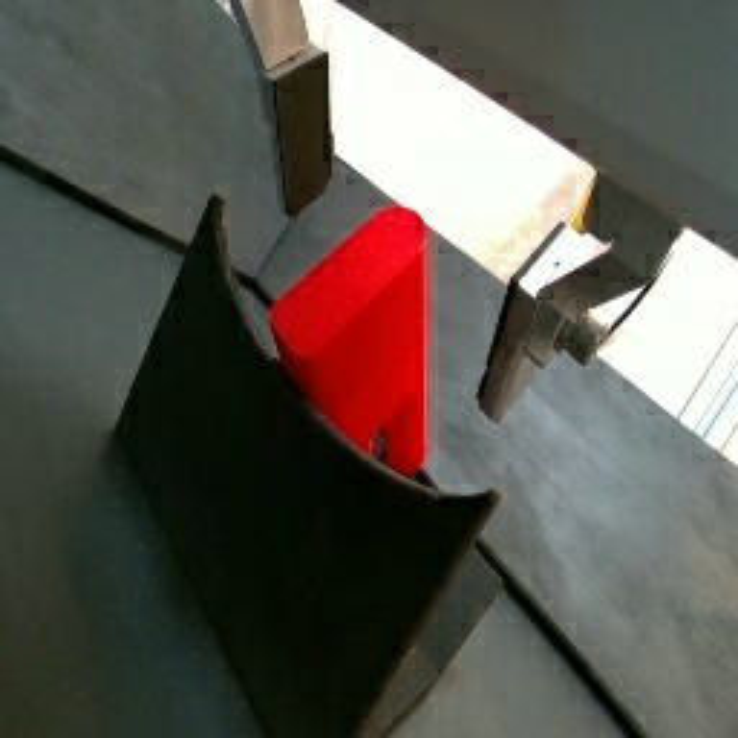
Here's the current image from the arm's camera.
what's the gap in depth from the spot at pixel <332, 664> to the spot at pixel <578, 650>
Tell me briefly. Roughly 167 millimeters farther from the camera.
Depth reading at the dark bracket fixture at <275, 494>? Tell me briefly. 126 millimeters from the camera.
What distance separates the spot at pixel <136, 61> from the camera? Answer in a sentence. It's 362 millimeters away.
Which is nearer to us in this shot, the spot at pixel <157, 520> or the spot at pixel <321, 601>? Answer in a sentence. That would be the spot at pixel <321, 601>.
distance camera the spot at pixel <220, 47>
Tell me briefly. 444 millimeters, roughly.
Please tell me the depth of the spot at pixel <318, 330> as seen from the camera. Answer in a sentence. That's 123 millimeters.
